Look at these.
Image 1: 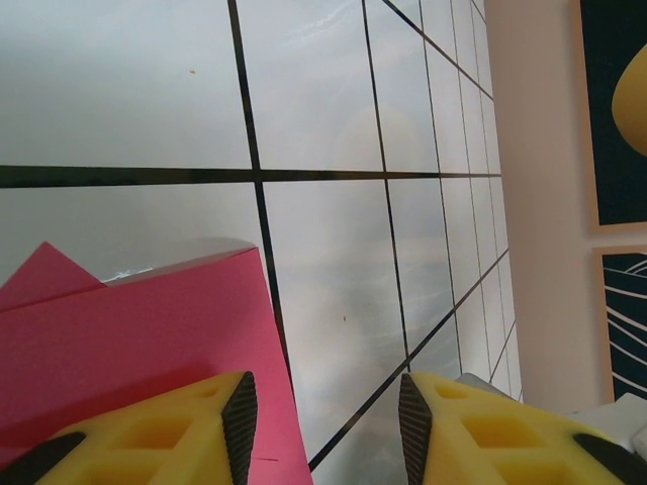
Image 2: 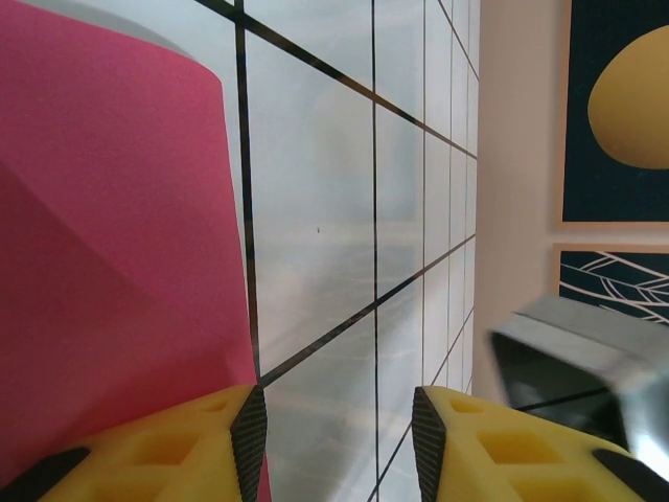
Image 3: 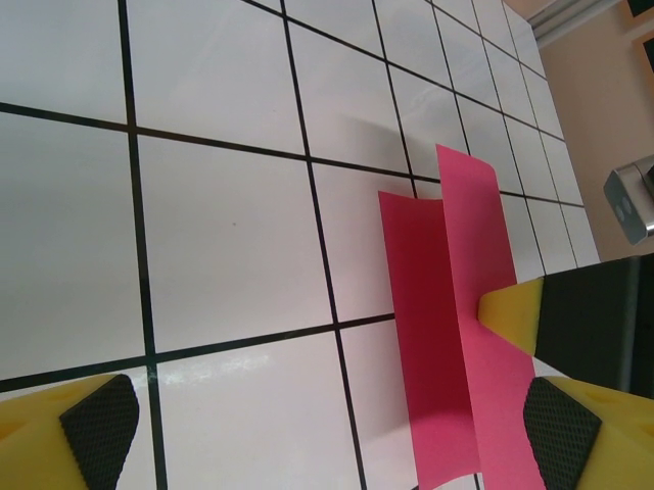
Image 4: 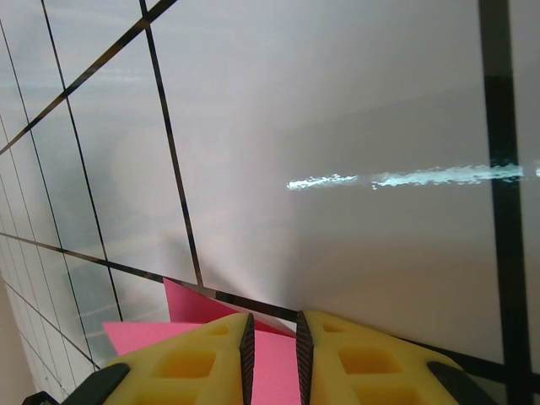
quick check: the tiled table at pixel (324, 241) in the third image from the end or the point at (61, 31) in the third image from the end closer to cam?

point at (61, 31) in the third image from the end

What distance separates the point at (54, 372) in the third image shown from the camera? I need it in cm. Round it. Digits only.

14

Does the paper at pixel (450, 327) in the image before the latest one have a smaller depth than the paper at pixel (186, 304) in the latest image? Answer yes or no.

no

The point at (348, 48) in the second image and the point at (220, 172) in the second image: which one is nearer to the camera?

point at (220, 172) in the second image

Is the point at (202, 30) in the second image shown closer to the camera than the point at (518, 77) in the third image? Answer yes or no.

yes

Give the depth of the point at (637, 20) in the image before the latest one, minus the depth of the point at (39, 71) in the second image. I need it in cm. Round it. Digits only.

52

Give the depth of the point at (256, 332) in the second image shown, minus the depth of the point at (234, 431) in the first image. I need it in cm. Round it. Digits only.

4

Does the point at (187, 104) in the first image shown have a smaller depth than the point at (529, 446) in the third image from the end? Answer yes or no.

no

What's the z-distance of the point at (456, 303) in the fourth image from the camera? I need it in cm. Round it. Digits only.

6

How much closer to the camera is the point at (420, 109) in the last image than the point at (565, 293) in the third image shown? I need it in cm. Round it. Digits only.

11

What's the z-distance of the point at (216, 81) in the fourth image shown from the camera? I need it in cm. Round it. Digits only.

10

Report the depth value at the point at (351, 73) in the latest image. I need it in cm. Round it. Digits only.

7

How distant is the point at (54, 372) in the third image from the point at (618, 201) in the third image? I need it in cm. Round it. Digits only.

28

